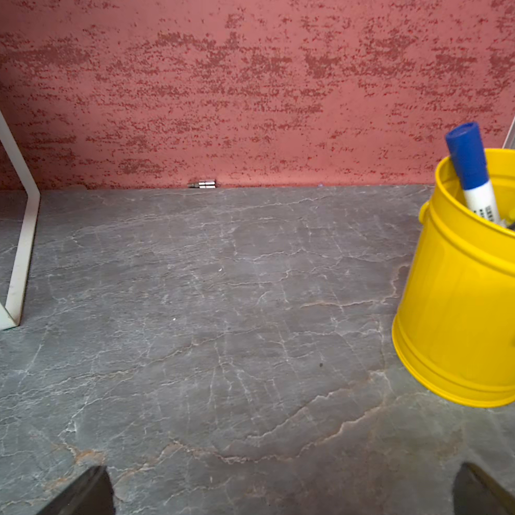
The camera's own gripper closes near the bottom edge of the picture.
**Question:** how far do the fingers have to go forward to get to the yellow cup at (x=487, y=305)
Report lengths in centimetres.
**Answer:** It's 9.1 cm.

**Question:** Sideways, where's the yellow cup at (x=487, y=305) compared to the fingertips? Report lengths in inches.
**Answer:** Roughly 4.1 in to the right for the yellow cup at (x=487, y=305).

